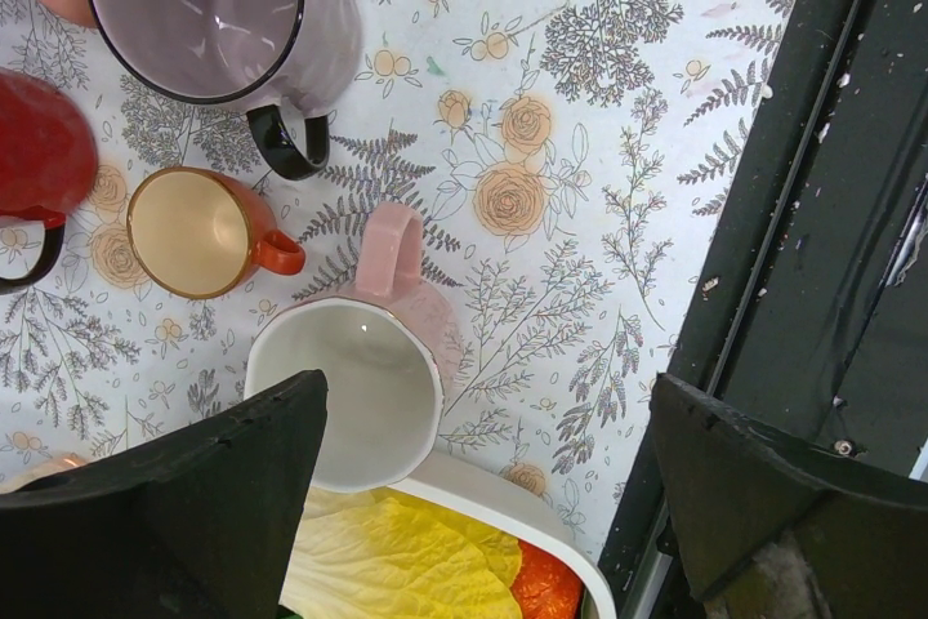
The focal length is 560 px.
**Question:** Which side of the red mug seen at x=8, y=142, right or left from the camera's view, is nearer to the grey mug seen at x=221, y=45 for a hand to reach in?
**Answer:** right

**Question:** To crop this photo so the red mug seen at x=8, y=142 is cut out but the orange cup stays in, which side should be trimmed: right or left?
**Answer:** left

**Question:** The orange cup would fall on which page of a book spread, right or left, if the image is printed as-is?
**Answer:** left

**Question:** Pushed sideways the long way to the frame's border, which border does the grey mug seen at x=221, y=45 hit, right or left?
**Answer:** right

